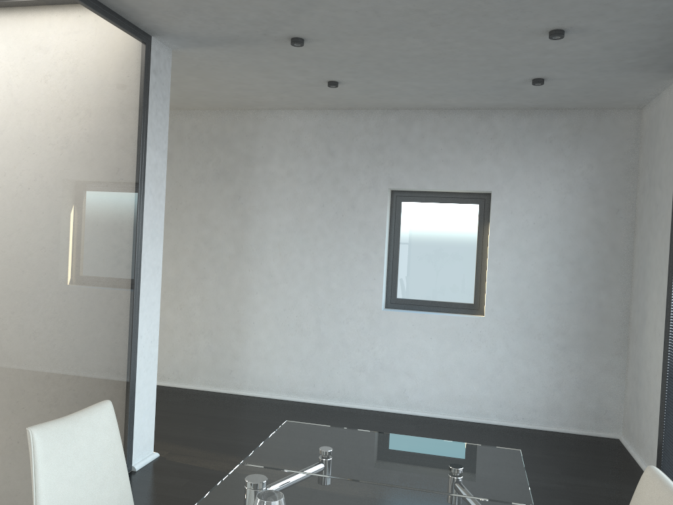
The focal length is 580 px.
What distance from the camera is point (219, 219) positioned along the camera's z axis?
18.4ft

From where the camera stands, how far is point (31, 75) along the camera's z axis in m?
2.66

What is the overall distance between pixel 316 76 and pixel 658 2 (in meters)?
2.27

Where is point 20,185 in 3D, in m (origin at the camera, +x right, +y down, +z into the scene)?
(-1.43, -0.30, 2.63)

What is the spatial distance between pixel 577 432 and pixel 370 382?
5.84ft

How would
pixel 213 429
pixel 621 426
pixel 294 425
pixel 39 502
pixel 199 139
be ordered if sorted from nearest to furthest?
1. pixel 39 502
2. pixel 294 425
3. pixel 213 429
4. pixel 621 426
5. pixel 199 139

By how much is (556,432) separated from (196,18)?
13.6ft

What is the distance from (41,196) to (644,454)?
425 cm

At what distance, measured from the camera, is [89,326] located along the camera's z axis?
3161mm

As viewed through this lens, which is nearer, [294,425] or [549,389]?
[294,425]

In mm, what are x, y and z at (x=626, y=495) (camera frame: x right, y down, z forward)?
(1819, 1522, 3653)

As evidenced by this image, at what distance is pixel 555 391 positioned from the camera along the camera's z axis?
16.1 feet

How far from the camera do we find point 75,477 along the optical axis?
1.60 metres

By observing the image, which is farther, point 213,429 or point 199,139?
point 199,139

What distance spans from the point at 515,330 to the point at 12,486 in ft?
12.5

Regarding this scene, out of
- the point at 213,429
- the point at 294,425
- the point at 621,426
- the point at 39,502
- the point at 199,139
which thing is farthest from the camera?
the point at 199,139

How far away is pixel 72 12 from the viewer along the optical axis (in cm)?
290

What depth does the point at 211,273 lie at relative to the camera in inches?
221

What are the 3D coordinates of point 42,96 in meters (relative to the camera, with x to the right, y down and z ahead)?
(-1.38, -0.73, 2.73)

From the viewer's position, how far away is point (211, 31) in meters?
3.46

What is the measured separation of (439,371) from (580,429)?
1.24 metres

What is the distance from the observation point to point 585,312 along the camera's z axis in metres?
4.86

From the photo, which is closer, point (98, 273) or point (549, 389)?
point (98, 273)
